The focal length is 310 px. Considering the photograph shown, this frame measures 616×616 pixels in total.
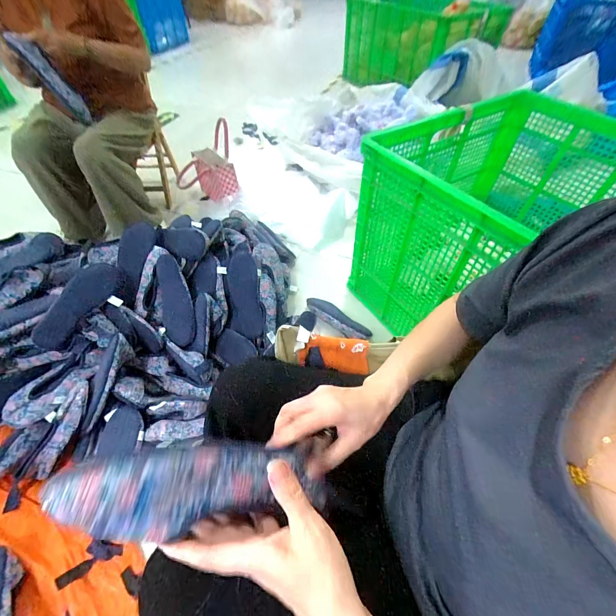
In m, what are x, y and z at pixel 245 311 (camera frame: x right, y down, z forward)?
(-0.190, 0.012, 0.935)

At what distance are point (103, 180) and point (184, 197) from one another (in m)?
0.51

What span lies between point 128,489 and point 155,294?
33.02 inches

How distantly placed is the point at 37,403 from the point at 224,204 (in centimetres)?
107.7

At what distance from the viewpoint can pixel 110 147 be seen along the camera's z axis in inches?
51.41

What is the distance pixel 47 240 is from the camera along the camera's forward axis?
118.7cm

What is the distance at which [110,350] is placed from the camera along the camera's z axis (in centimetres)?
80.0

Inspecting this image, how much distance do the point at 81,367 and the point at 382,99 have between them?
1747 mm

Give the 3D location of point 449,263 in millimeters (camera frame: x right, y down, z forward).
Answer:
(321, -100, 701)

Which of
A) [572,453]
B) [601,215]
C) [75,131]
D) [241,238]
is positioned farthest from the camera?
[75,131]

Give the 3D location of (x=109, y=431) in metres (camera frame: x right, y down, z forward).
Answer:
(-0.502, 0.311, 0.778)

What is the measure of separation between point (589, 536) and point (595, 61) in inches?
93.25

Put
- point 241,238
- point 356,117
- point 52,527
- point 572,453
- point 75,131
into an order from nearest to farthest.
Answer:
point 572,453 < point 52,527 < point 241,238 < point 75,131 < point 356,117

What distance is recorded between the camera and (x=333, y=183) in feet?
5.32

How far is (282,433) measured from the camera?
321 millimetres

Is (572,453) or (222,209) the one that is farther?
(222,209)

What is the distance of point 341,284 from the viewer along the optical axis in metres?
1.25

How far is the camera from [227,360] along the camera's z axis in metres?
0.93

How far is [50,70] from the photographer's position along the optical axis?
112.1cm

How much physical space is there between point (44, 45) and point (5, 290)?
1.05m

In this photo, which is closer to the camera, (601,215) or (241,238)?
(601,215)

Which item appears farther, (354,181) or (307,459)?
(354,181)

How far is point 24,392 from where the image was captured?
2.521 ft
